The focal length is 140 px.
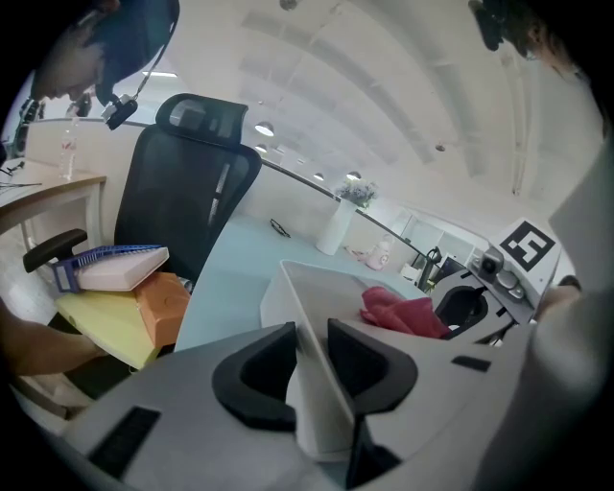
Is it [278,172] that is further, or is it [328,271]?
[278,172]

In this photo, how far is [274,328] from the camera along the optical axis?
3.64 inches

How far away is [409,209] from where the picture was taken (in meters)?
3.430

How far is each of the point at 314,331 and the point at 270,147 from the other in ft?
20.067

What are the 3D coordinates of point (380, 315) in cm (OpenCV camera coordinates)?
(7.0, 6.8, 12.7)

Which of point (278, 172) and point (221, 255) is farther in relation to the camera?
point (278, 172)

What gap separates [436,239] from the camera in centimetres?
332.6

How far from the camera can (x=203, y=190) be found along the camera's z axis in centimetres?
39.2

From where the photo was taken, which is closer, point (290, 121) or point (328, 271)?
point (328, 271)

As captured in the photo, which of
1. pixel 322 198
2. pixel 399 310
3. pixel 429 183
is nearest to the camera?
pixel 399 310

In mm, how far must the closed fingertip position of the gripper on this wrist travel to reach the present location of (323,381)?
50

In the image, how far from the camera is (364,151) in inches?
143.37

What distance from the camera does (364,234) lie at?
90.9cm

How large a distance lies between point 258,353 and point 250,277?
8.55 inches

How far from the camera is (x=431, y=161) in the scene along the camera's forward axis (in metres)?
2.773

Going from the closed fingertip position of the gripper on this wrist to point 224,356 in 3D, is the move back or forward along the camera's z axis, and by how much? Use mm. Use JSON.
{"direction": "back", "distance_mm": 61}

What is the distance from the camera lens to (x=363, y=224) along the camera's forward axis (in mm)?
877

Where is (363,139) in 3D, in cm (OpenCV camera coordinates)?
(148.2, -298.0, 332.0)

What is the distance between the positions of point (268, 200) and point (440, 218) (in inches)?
144.95

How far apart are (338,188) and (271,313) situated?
0.540 m

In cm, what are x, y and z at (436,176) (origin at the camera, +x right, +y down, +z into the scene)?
(316.5, -175.0, 268.8)

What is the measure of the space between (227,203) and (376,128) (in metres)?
4.160

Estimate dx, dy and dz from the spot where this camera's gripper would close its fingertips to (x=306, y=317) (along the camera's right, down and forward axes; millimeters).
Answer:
(-10, 3, -2)

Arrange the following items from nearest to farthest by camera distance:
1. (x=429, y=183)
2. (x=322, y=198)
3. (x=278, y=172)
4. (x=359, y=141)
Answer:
(x=278, y=172)
(x=322, y=198)
(x=429, y=183)
(x=359, y=141)

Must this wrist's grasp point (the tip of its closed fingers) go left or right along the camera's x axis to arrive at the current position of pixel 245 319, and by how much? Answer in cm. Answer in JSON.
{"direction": "left", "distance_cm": 9.3}

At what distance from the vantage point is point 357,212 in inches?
32.60

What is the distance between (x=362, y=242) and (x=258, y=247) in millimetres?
735
